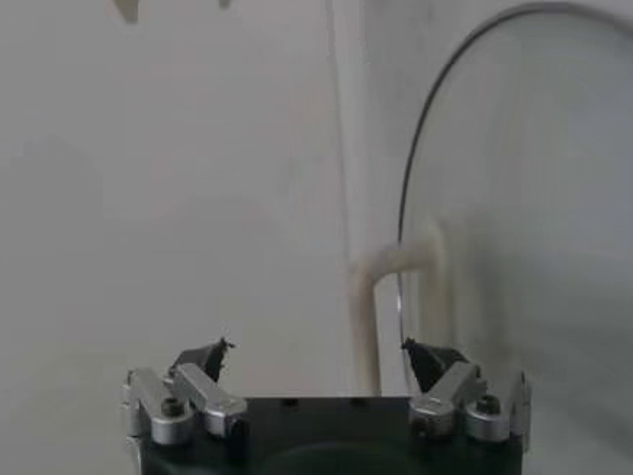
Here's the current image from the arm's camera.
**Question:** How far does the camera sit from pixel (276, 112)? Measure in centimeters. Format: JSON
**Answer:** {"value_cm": 59.2}

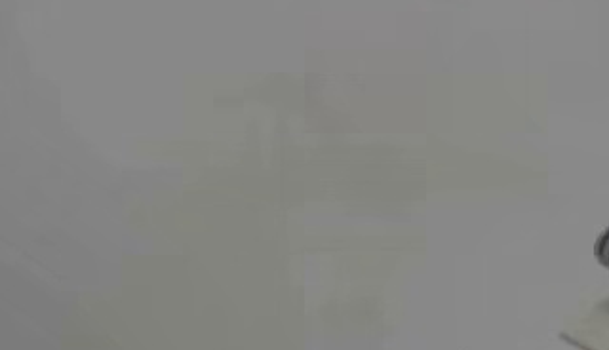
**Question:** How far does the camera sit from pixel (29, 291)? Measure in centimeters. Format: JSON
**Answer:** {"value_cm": 64.2}

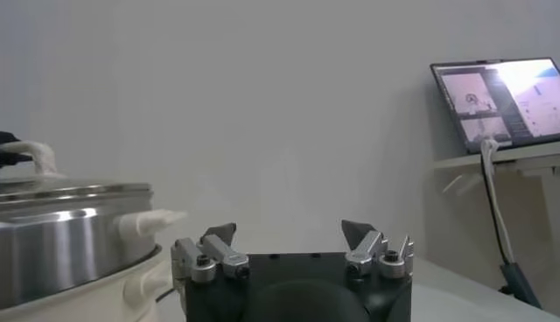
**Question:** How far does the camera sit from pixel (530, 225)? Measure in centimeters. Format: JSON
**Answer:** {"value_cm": 59.0}

